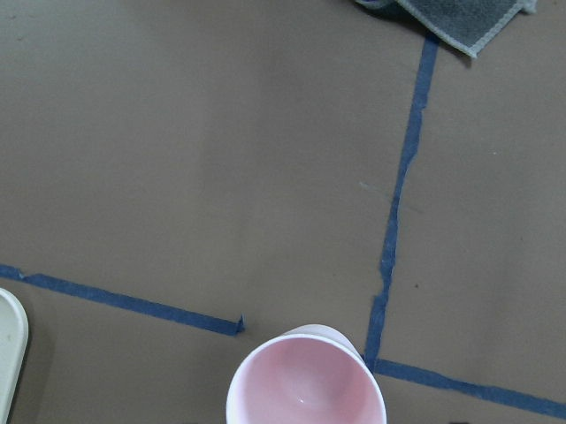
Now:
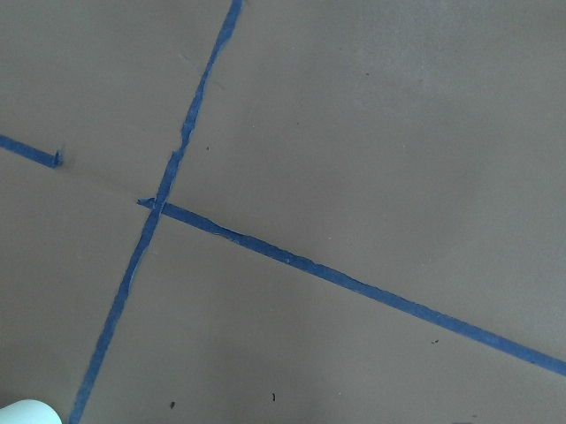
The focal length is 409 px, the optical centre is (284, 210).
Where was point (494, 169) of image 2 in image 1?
out of view
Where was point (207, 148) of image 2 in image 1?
[416, 285]
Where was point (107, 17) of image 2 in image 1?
[269, 156]
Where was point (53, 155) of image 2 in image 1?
[235, 322]
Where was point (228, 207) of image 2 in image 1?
[457, 353]
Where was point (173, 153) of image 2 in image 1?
[376, 297]
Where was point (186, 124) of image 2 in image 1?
[384, 261]
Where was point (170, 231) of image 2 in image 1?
[392, 392]
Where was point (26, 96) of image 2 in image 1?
[191, 258]
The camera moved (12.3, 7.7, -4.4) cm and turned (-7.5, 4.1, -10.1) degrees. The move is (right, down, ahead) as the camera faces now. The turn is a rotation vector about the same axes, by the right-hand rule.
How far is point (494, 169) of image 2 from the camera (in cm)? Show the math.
Same point in image 1: out of view, so can't triangulate
Estimated depth: about 31.4 cm
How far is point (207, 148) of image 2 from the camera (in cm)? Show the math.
Same point in image 1: (416, 285)
Lens distortion: small
Without the rotation = (416, 285) rotated by (7.5, -4.1, 10.1) degrees = (372, 249)
Shift in x = 372 - 207 = 165 px
Pixels from centre = 372 - 284 = 88 px
Depth = (focal length * move right - pixels from centre * move ahead) / shift = (409 * 12.3 - 88 * (-4.4)) / 165 = (5030.7 - (-387.2)) / 165 = 5417.9 / 165 = 32.8 cm
